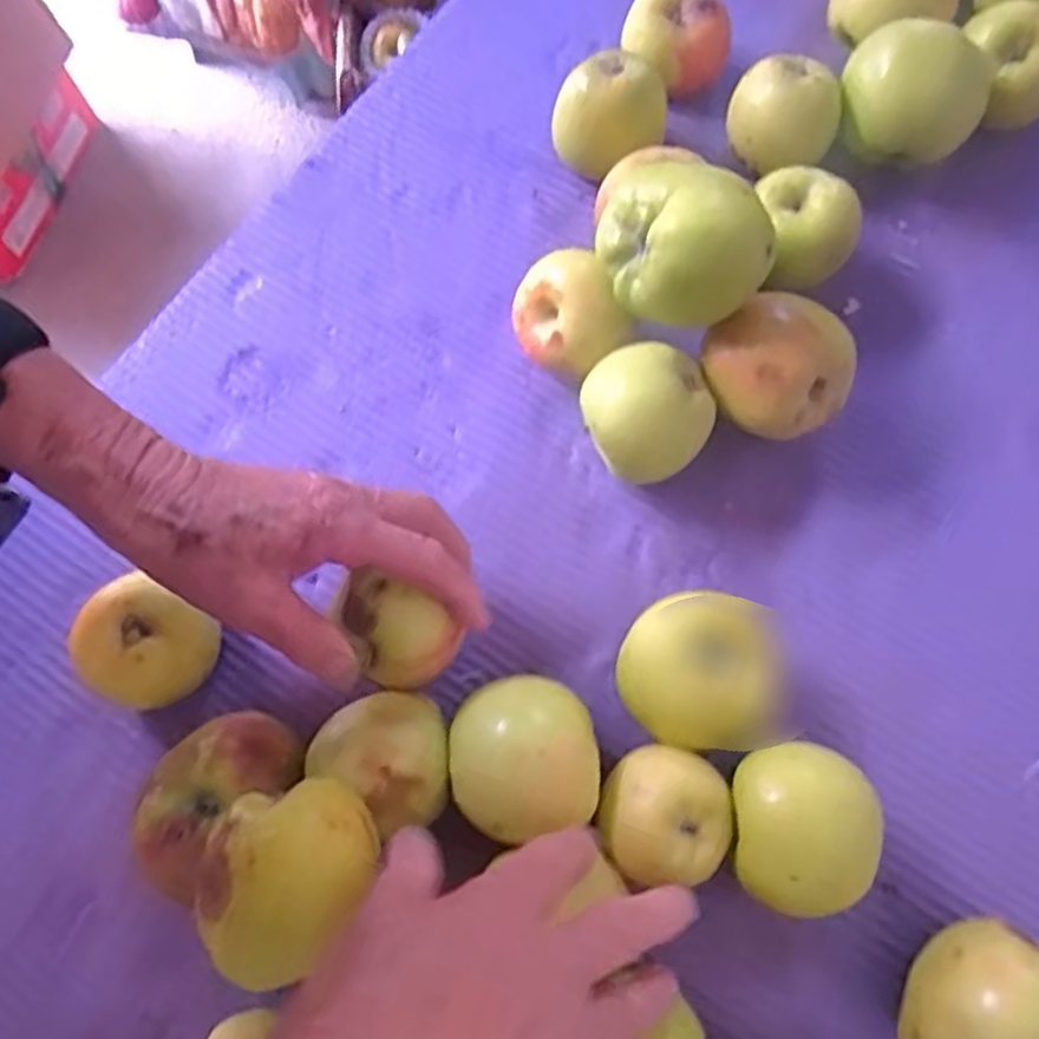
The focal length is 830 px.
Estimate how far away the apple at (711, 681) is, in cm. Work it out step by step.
Endpoints: (615, 671), (785, 671)
Actual size ≈ 7.5 cm
Apparent size = 785 − 615 = 170 px
Depth = focal length × actual size / apparent size = 830 × 7.5 / 170 = 36.6 cm
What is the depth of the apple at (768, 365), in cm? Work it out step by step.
Endpoints: (700, 365), (856, 365)
Actual size ≈ 7.7 cm
Apparent size = 856 − 700 = 156 px
Depth = focal length × actual size / apparent size = 830 × 7.7 / 156 = 41.0 cm
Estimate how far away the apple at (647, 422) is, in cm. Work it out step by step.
Endpoints: (617, 349), (679, 472)
Actual size ≈ 6.8 cm
Apparent size = √((679 − 617)² + (472 − 349)²) = 138 px
Depth = focal length × actual size / apparent size = 830 × 6.8 / 138 = 40.9 cm
